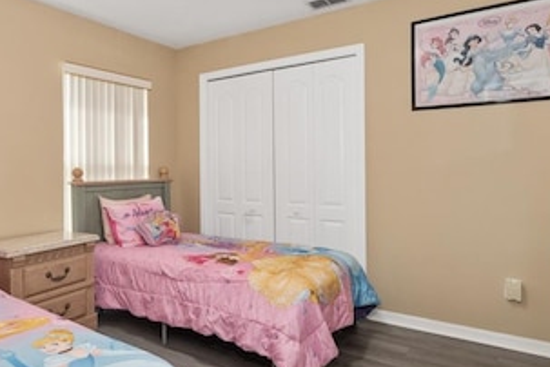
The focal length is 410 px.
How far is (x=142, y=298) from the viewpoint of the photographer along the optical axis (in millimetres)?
2821

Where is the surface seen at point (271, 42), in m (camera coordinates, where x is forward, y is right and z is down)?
(3.81, -0.08, -1.32)

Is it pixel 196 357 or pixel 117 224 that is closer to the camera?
pixel 196 357

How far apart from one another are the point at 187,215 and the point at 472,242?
104 inches

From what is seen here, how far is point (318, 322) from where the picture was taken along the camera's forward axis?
2.39 meters

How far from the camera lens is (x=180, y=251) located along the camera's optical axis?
3.04 meters

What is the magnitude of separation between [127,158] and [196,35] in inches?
55.2

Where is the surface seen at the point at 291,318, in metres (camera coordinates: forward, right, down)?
(2.26, 0.05, 0.72)

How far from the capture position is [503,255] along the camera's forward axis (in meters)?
3.05

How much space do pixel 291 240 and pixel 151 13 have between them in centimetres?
234

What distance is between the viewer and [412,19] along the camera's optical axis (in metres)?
3.24

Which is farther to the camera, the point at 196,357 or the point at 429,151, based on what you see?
the point at 429,151

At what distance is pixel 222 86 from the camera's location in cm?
409

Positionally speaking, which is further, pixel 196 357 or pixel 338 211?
pixel 338 211

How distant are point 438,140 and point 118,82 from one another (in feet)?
8.94

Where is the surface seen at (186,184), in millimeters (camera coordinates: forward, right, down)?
(4364, -1018, 0)

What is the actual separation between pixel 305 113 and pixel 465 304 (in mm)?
1890

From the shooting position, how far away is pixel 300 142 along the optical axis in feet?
12.2

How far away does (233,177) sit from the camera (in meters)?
4.10

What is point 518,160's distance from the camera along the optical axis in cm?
299

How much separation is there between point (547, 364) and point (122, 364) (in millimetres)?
2696
